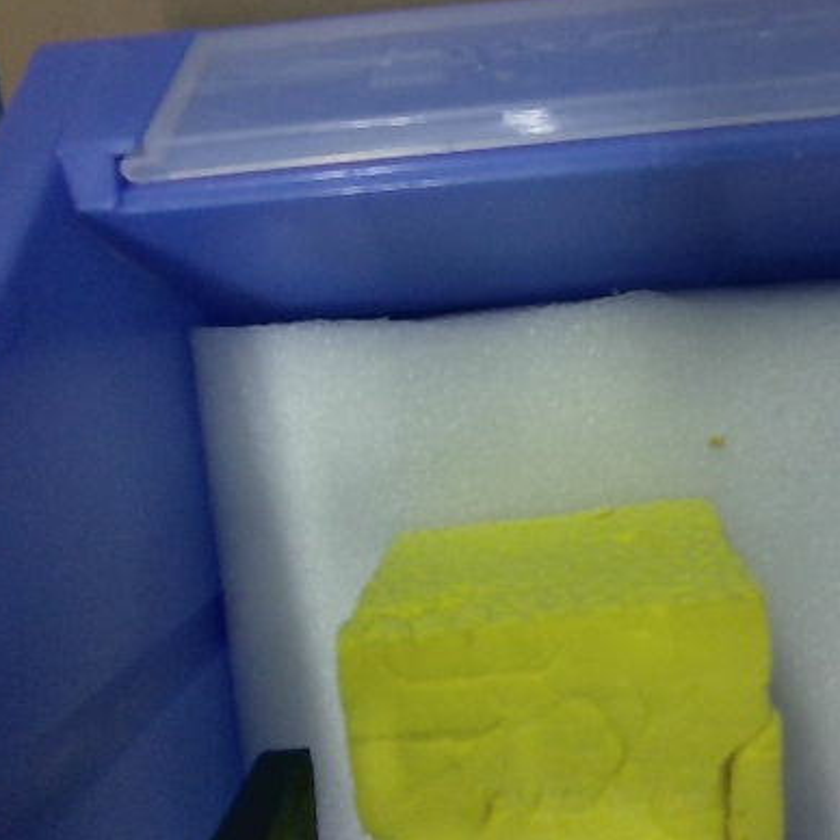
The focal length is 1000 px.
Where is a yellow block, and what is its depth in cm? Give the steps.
Location: (563, 722)
Opposite edges: (348, 752), (775, 710)
Size in the image = sqrt((775 - 348)**2 + (752 - 710)**2) = 429 px
Real size ~ 5.7 cm
Distance = focal length * real size / size in the image = 1000 * 5.7 / 429 = 13.3 cm
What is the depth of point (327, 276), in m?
0.18
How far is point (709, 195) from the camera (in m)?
0.16
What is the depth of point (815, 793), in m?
0.20
